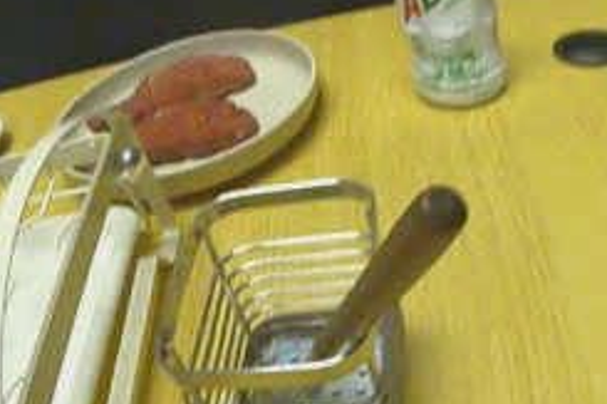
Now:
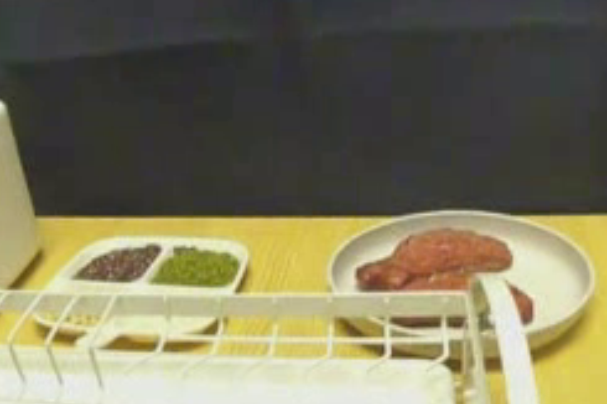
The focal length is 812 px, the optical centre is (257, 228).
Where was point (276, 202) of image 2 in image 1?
[45, 66]
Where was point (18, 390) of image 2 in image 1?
out of view
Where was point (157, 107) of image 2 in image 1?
out of view
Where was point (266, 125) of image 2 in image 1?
out of view
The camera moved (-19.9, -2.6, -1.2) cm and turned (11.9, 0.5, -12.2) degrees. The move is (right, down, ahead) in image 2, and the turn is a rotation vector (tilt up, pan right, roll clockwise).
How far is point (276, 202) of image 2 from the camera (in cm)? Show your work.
In image 1: (45, 66)
Lens distortion: too large to triangulate
Depth: about 80.0 cm
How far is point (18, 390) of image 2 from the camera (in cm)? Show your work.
In image 1: out of view, so can't triangulate
Depth: about 51.4 cm
